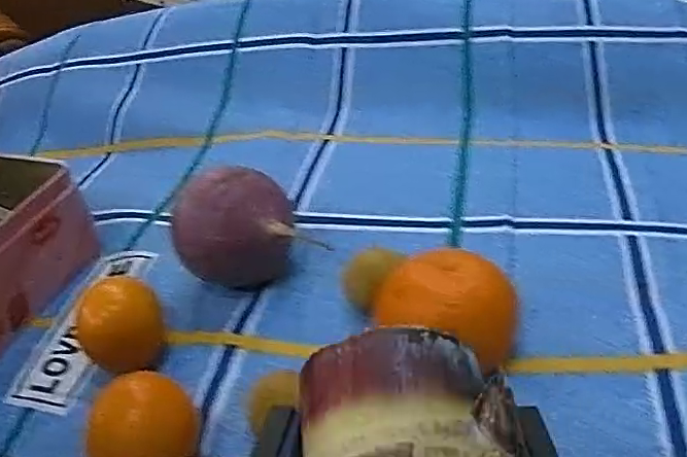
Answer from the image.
Across, is the purple round fruit bigger than 7.2 centimetres?
nope
camera to the purple round fruit distance pls
Use cm.
23.6
